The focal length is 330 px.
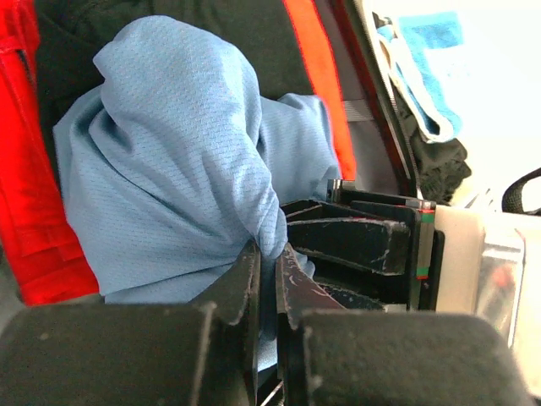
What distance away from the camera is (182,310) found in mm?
40

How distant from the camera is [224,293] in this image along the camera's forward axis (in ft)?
0.28

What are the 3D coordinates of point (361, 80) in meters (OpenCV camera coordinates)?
(0.093, -0.130, 0.340)

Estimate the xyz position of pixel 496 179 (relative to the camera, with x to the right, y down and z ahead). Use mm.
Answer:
(422, -50, 613)

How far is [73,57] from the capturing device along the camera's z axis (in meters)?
0.20

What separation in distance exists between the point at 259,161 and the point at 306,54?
0.711 feet

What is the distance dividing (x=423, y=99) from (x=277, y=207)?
382 mm

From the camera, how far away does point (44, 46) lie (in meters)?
0.20

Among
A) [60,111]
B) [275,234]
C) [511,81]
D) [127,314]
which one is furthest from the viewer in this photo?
[511,81]

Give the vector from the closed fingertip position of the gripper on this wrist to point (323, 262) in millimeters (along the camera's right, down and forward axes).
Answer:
(30, 12, 31)

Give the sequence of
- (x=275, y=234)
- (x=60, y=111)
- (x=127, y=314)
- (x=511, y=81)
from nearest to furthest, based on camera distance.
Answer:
(x=127, y=314) < (x=275, y=234) < (x=60, y=111) < (x=511, y=81)

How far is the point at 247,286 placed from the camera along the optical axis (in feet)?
0.29

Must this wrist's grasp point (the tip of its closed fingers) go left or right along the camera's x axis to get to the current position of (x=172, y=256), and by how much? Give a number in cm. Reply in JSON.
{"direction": "left", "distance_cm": 4.0}

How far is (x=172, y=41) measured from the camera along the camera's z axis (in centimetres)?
14.3

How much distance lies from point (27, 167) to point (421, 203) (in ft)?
0.82

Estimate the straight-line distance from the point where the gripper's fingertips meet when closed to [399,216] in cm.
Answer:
6.4

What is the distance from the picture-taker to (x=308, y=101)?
0.24 metres

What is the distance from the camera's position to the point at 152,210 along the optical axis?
13.7cm

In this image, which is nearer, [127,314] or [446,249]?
[127,314]

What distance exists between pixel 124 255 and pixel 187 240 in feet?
0.09

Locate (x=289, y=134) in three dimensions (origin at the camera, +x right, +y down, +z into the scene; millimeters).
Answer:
(12, -46, 214)

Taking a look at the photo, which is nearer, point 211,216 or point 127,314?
point 127,314

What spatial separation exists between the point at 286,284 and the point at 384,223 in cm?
6.8

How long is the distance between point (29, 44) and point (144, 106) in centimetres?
13.8

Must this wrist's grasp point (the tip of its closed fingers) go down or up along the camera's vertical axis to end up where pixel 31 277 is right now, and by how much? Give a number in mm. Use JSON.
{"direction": "down", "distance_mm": 31}

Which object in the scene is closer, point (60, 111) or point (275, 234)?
point (275, 234)

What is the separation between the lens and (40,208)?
0.23m
